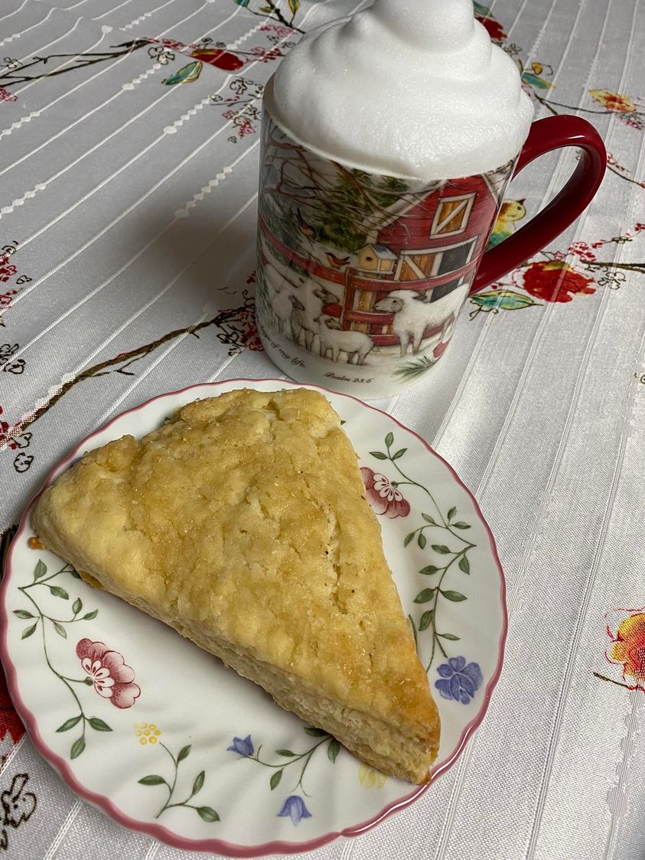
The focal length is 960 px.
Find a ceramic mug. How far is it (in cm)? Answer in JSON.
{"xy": [389, 255], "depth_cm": 31.0}
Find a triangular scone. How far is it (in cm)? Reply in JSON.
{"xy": [260, 561], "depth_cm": 28.7}
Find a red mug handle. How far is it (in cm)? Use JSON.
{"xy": [560, 203], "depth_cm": 36.6}
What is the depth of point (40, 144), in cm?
46.1
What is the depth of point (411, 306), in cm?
33.0
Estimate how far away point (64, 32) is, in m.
0.524
